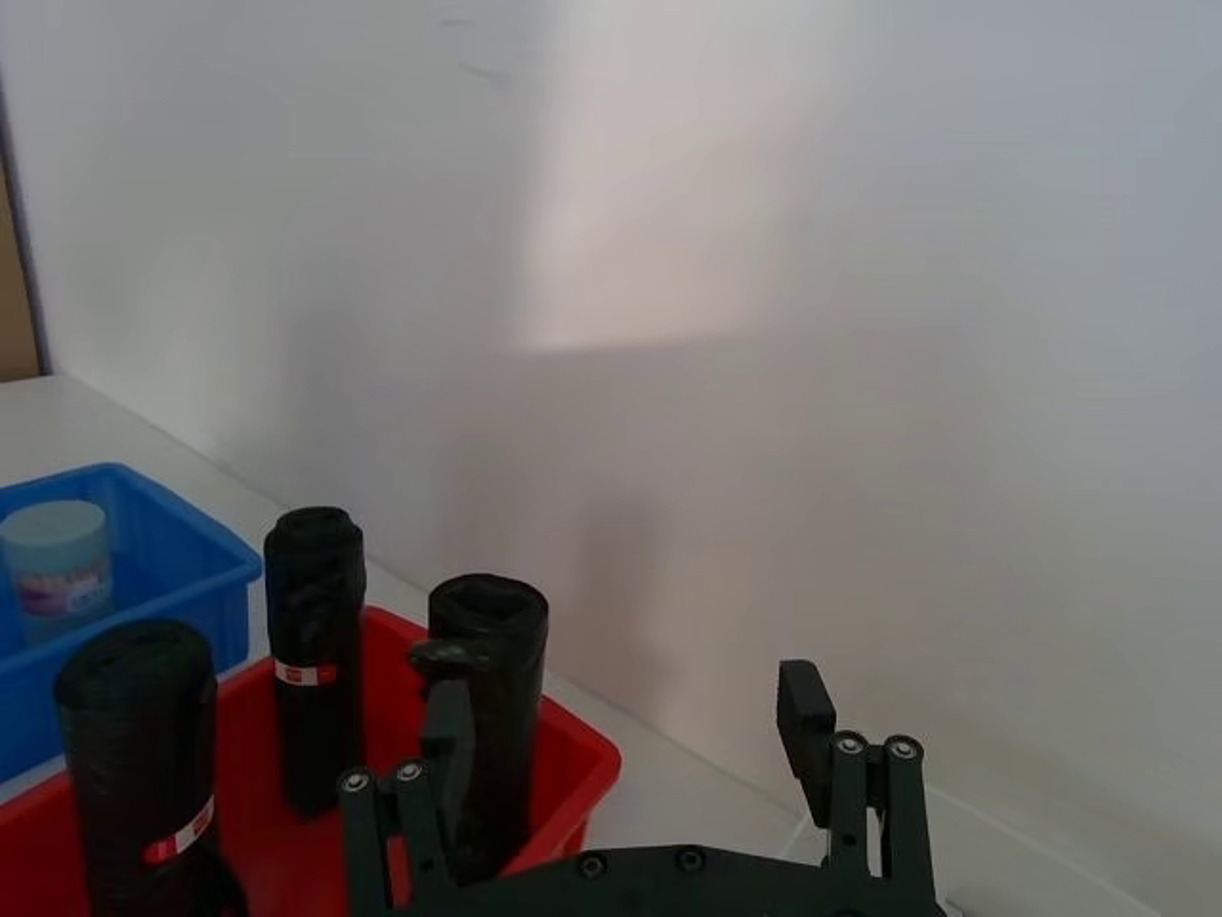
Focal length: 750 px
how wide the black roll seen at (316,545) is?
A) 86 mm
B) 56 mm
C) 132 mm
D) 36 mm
D) 36 mm
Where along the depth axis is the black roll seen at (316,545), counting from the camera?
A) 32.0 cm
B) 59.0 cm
A) 32.0 cm
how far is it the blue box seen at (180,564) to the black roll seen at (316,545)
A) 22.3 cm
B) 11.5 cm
A) 22.3 cm
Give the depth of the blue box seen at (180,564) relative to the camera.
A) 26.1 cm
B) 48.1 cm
B) 48.1 cm
